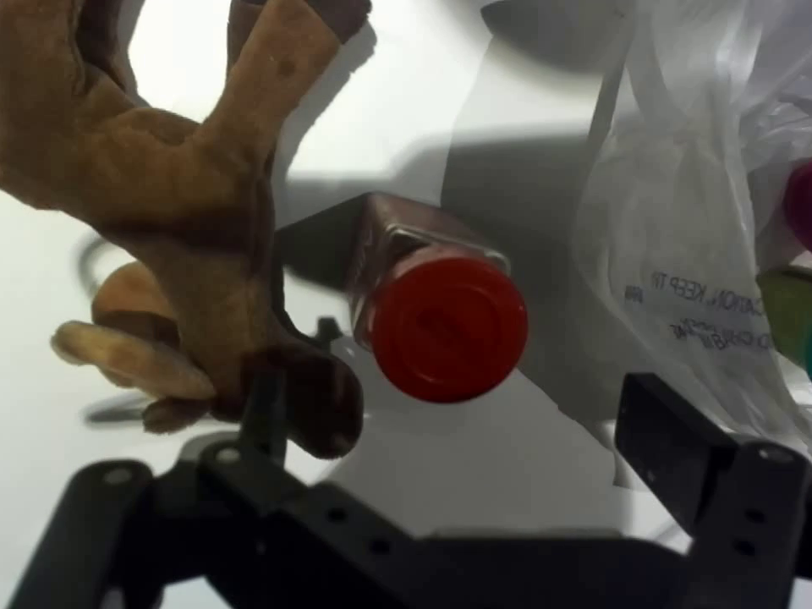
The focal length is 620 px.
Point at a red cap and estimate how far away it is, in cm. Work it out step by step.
Pixel: (449, 322)
Edges: (372, 330), (527, 330)
Size in pixels = 527 − 372 = 155 px
True size ≈ 4.2 cm
Distance from the camera = focal length × true size / size in pixels = 620 × 4.2 / 155 = 16.8 cm
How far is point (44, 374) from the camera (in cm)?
28.8
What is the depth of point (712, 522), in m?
0.090
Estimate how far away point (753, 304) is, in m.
0.179
